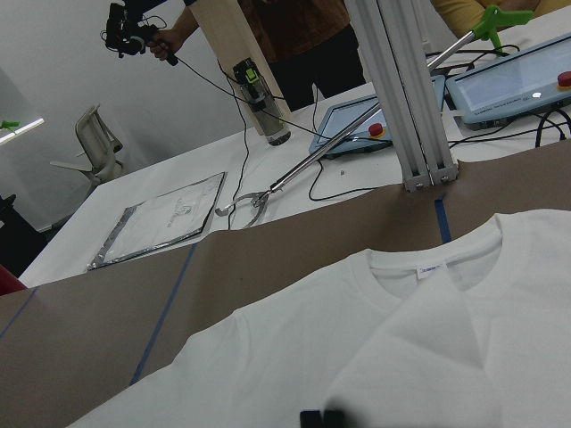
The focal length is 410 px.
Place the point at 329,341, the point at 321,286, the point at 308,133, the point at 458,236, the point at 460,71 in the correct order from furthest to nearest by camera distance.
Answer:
1. the point at 308,133
2. the point at 460,71
3. the point at 321,286
4. the point at 458,236
5. the point at 329,341

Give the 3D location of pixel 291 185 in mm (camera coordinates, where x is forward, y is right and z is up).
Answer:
(936, 11, 61)

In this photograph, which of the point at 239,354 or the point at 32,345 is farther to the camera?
the point at 32,345

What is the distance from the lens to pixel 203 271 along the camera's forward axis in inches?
24.99

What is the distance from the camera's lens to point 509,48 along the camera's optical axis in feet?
3.128

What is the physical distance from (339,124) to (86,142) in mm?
1735

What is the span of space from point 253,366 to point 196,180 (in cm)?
81.9

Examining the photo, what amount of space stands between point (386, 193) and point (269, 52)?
100.3 cm

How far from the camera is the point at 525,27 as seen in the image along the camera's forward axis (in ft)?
3.321

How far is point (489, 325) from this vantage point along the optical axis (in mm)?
373

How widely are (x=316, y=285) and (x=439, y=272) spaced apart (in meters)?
0.147

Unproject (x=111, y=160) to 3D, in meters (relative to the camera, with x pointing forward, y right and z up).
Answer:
(2.409, -1.020, 0.303)

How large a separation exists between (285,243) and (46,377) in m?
0.401

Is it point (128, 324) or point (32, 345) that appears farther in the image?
point (32, 345)

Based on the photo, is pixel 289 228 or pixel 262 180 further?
pixel 262 180

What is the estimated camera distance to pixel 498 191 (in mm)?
492

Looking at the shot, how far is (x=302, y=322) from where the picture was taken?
471 millimetres

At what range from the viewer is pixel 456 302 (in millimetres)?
390

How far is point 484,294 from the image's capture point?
0.397m

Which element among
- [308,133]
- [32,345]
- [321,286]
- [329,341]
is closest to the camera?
[329,341]

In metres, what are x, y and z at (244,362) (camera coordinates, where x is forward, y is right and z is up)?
(0.461, -0.047, -0.167)

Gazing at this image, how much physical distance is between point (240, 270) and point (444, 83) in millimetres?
646

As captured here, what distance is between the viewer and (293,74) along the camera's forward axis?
1459mm
